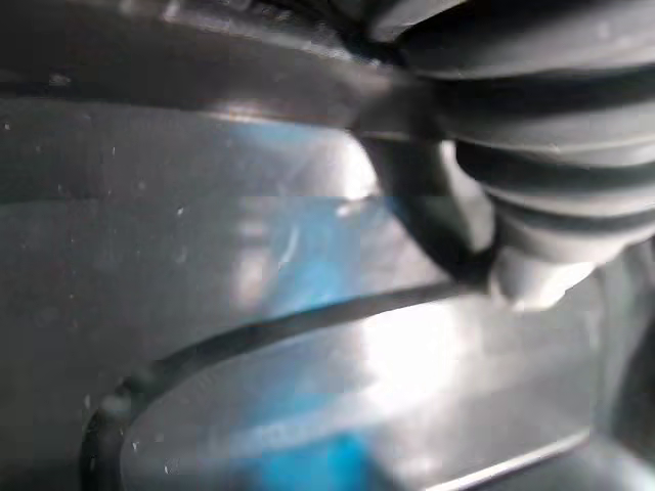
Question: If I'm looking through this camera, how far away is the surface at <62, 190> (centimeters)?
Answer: About 6.7 cm from the camera.

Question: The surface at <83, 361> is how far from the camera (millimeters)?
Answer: It's about 76 mm away.

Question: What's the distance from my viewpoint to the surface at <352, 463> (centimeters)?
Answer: Maybe 10.9 cm.

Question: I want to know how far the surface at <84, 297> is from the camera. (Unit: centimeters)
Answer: Roughly 7.4 cm from the viewpoint.

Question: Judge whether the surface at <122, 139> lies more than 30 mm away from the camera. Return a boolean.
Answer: true

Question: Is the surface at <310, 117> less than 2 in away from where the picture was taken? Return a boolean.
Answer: false

